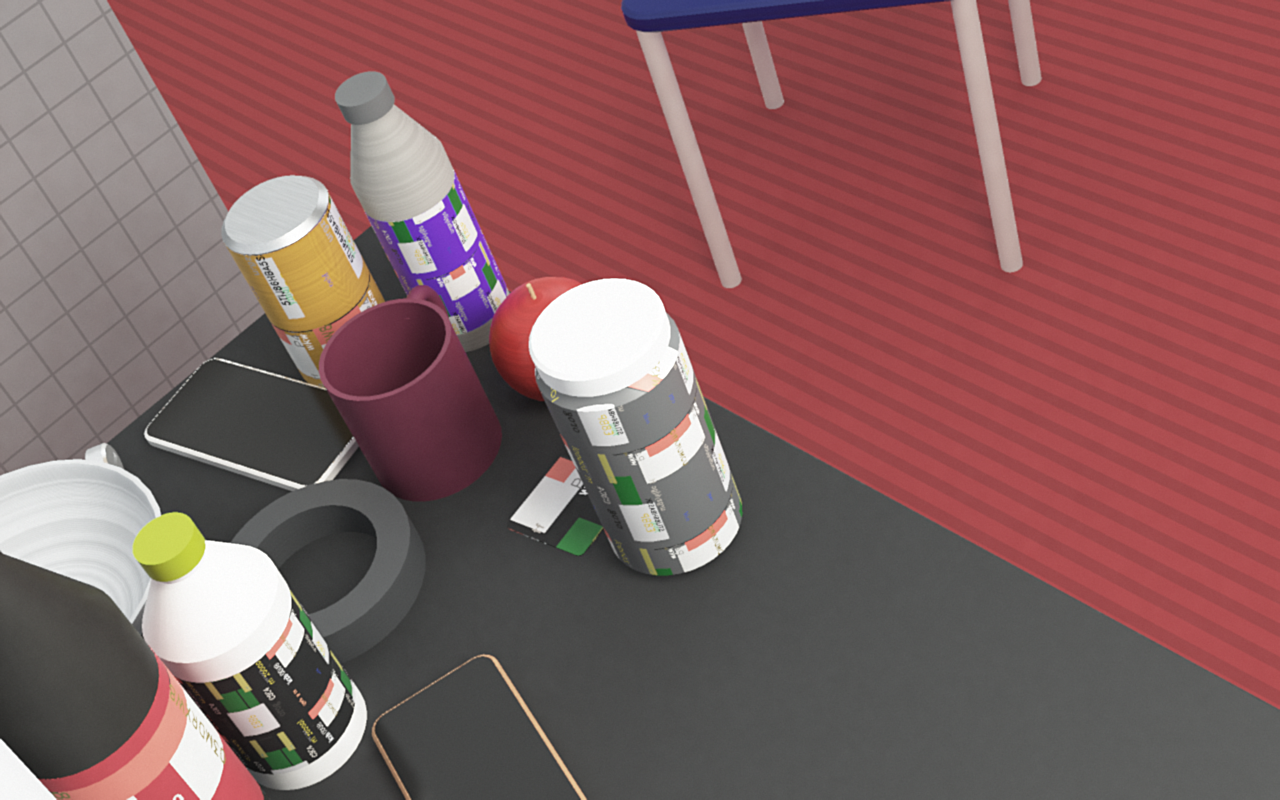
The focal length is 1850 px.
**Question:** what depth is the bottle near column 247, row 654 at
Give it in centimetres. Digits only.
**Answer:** 85.6

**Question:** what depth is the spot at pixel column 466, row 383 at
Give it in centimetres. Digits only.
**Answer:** 101.4

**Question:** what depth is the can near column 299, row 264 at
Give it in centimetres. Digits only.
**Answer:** 105.0

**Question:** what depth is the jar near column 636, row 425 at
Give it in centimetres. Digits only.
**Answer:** 86.8

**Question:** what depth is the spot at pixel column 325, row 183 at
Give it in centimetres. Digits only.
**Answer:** 295.0

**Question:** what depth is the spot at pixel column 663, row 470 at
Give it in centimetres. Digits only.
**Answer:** 89.2

